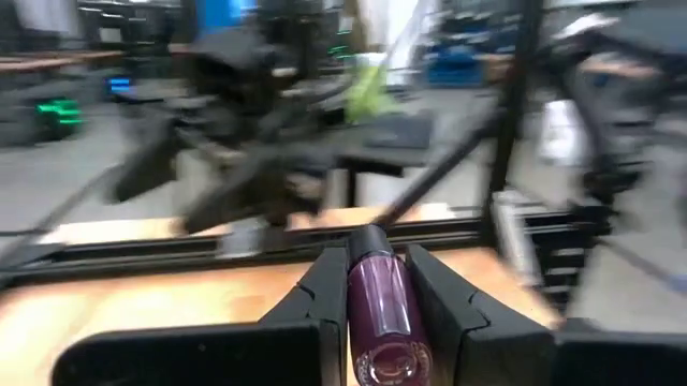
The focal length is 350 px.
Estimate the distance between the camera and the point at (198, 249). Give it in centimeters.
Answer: The camera is 55 cm from the point at (198, 249).
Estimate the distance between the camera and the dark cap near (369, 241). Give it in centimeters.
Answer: The camera is 10 cm from the dark cap near (369, 241).
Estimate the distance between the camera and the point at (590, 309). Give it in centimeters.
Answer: The camera is 166 cm from the point at (590, 309).
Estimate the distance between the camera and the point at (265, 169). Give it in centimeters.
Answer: The camera is 24 cm from the point at (265, 169).
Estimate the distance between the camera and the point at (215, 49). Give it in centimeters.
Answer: The camera is 24 cm from the point at (215, 49).
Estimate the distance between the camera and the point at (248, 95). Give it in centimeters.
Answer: The camera is 26 cm from the point at (248, 95).
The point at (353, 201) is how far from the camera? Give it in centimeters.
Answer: It's roughly 94 cm from the lens.
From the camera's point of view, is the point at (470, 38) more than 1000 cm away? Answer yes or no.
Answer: No
